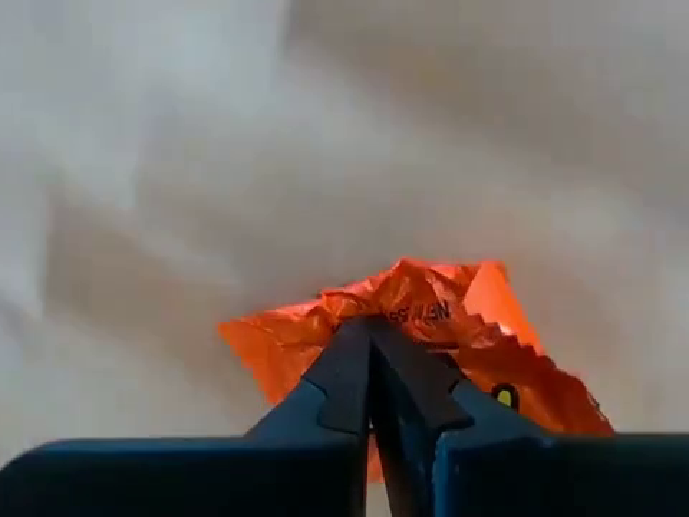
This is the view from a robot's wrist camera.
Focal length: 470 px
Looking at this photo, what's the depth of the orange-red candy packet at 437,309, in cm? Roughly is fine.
10 centimetres
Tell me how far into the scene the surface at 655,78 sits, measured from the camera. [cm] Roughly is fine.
8 centimetres
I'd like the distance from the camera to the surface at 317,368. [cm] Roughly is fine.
8 centimetres
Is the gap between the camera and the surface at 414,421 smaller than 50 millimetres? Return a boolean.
false
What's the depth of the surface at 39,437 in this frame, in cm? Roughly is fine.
15 centimetres
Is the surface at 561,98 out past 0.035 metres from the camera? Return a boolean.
true
